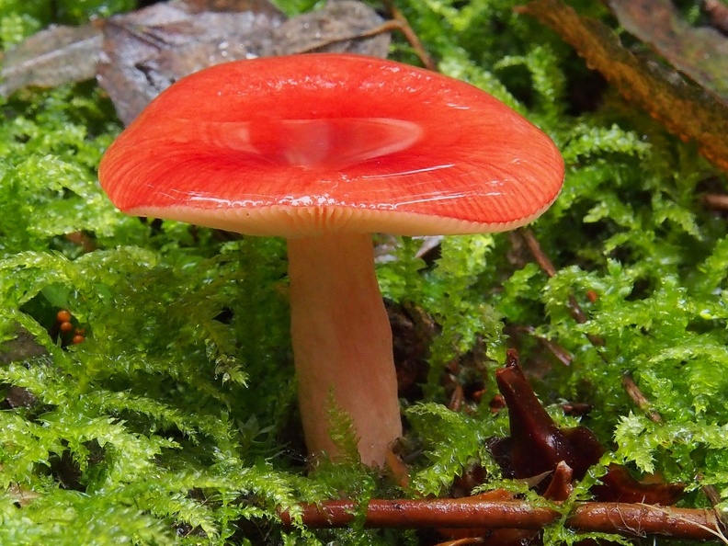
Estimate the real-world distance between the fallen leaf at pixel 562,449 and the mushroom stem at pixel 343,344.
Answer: 1 in
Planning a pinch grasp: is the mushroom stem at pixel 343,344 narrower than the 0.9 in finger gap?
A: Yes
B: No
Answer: A
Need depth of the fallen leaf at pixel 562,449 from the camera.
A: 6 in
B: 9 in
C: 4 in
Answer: C
